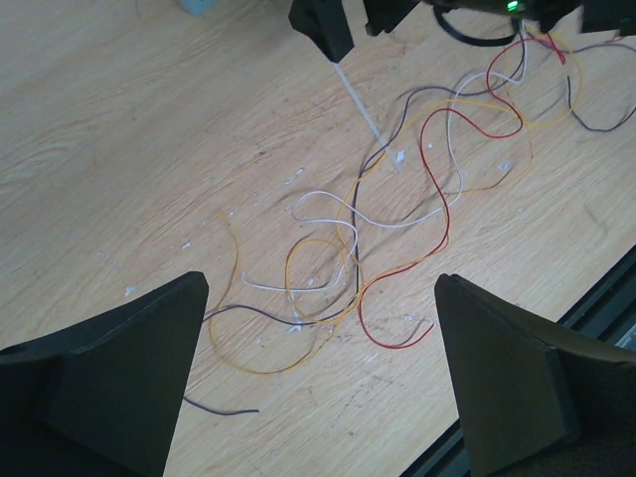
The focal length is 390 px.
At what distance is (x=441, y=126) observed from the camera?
41.2cm

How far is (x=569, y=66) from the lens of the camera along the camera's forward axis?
0.434 metres

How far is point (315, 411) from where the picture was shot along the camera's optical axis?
15.04 inches

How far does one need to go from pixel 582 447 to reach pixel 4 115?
18.51 inches

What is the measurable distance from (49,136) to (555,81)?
1.733 feet

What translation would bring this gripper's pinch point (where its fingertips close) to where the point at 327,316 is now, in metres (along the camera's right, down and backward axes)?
(0.015, 0.059, -0.238)

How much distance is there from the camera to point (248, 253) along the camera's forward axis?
1.249 ft

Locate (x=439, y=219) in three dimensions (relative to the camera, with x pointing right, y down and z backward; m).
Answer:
(0.127, -0.021, -0.407)

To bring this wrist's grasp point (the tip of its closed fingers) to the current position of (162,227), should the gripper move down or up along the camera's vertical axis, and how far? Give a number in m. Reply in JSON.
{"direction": "up", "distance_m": 0.030}

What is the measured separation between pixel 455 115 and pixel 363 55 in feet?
0.384

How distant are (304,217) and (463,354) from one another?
0.926 ft

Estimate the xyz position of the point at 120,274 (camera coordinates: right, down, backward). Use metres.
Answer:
(-0.187, 0.033, -0.365)

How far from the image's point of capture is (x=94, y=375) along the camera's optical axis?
7.8 cm

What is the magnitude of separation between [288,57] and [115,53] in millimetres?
167

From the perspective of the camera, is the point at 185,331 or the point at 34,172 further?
the point at 34,172

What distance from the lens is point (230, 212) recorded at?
38.0 cm

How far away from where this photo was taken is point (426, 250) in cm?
40.4

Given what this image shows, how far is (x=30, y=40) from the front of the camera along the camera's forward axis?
1.188ft

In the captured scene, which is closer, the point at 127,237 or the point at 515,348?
the point at 515,348

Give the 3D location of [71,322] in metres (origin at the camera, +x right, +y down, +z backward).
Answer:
(-0.230, 0.077, -0.358)

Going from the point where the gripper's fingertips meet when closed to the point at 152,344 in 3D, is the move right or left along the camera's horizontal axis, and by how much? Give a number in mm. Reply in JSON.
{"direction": "left", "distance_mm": 38}

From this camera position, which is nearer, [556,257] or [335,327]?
[335,327]

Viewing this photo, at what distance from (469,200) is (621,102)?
220 mm

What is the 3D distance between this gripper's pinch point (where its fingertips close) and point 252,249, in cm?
23.9

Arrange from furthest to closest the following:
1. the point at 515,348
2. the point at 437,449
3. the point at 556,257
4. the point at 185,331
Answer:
the point at 556,257 > the point at 437,449 > the point at 185,331 > the point at 515,348

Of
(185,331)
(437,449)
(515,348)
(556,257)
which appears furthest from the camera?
(556,257)

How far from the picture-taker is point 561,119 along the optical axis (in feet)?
1.411
